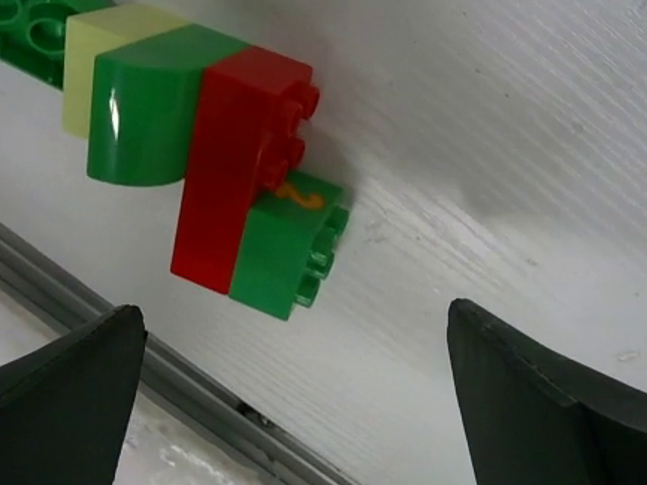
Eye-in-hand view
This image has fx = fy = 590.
Discarding the one that sits lower in the picture, which of the yellow-green brick located at column 108, row 29 or the green lego located at column 298, row 223 is kept? Answer in JSON. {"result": "the yellow-green brick"}
So that the arms' paths don't cross, which object should the right-hand arm in the image handle, the yellow-green brick located at column 108, row 29 or the green lego located at column 298, row 223? Answer in JSON. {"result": "the green lego"}
Project the centers of the yellow-green brick located at column 108, row 29 and the green lego located at column 298, row 223 onto the image's horizontal axis. Which end of the resulting interval, left or right, comes from the green lego located at column 298, row 223? Answer in JSON. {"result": "right"}
If fog creeps into the image from the top edge, which of the yellow-green brick located at column 108, row 29 or the green lego located at column 298, row 223 is swallowed first? Answer in JSON. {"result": "the yellow-green brick"}
